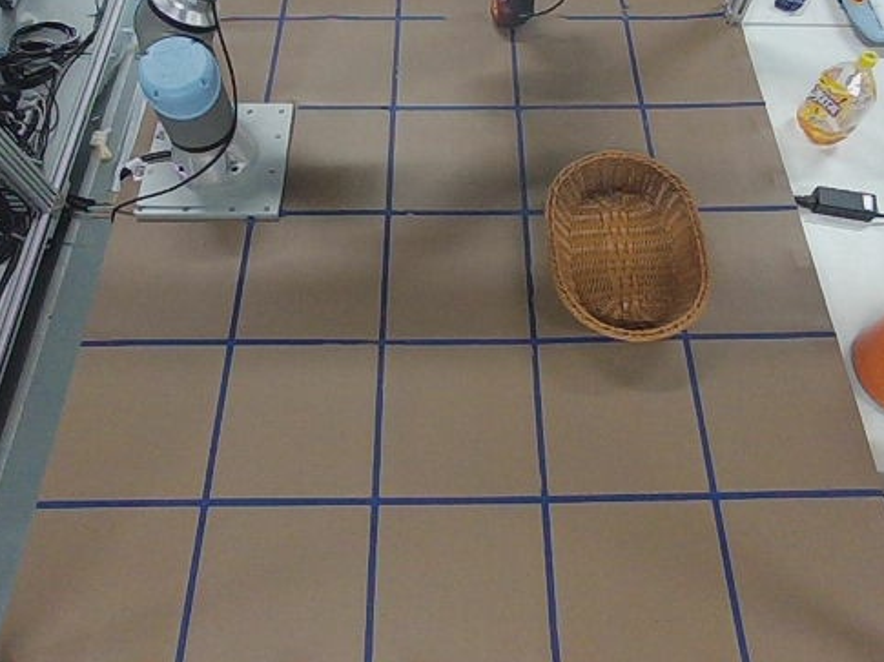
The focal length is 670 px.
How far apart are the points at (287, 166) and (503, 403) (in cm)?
57.7
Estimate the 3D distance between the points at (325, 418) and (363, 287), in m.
0.22
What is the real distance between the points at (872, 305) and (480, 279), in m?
0.69
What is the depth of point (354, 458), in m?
0.97
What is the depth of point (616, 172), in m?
1.18
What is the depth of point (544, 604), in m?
0.88
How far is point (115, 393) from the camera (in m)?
1.02
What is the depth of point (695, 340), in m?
1.06
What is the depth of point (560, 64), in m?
1.35
